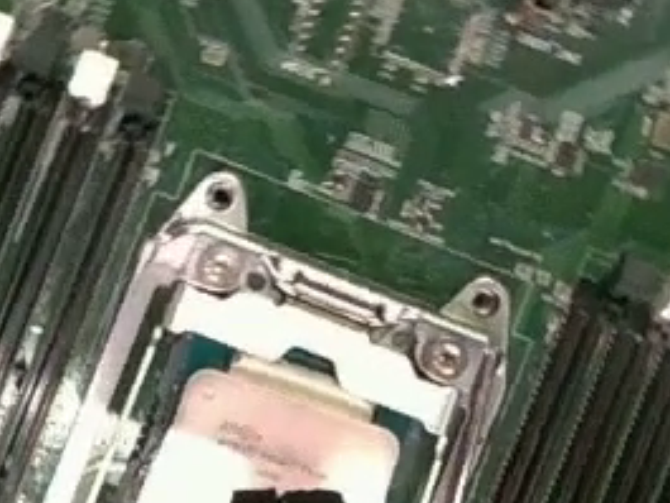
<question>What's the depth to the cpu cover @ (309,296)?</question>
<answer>about 195 mm</answer>
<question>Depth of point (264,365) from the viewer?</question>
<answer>about 194 mm</answer>
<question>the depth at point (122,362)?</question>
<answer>about 195 mm</answer>
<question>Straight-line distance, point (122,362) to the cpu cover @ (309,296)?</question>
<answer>about 39 mm</answer>
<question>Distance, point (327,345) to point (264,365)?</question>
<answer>about 13 mm</answer>
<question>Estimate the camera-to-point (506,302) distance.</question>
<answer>about 203 mm</answer>
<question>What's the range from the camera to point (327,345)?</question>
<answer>about 195 mm</answer>
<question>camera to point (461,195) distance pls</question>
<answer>about 201 mm</answer>
